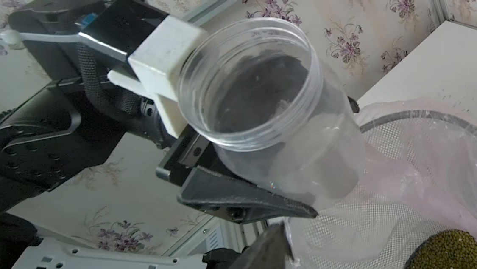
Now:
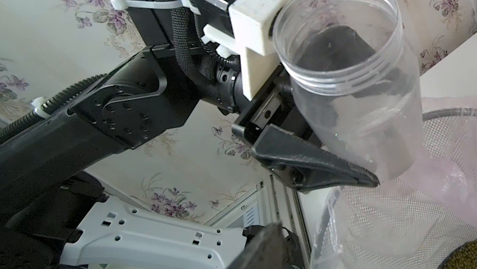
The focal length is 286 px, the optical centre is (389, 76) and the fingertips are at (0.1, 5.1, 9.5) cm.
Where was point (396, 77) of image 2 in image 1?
[324, 108]
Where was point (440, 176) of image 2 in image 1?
[397, 177]
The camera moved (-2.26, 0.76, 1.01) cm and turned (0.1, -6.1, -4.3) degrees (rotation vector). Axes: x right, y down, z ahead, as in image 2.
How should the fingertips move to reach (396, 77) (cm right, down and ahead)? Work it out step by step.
Match in image 1: (324, 108)
Lens distortion: small
Corrected for the turn = (324, 108) rotated by (-0.1, 6.1, 4.3) degrees = (353, 104)
Parallax in x = 353 - 396 = -43 px
Pixels from centre = 353 - 389 = -36 px
Depth = (focal length × move right - pixels from centre × move ahead) / parallax = (286 × (-2.26) - (-36) × 1.01) / (-43) = (-646.36 - (-36.36)) / (-43) = -610 / (-43) = 14.2 cm
Right of the camera = (x - centre x) × depth / focal length = (396 - 389) × 14.2 / 286 = 0.3 cm
Down from the camera = (y - centre y) × depth / focal length = (77 - 76) × 14.2 / 286 = 0.0 cm
From the fingertips = (right, down, depth) - fingertips = (0.3, 0.0, 14.2) - (0.1, 5.1, 9.5) = (0.2, -5.1, 4.7) cm
Between the fingers? no
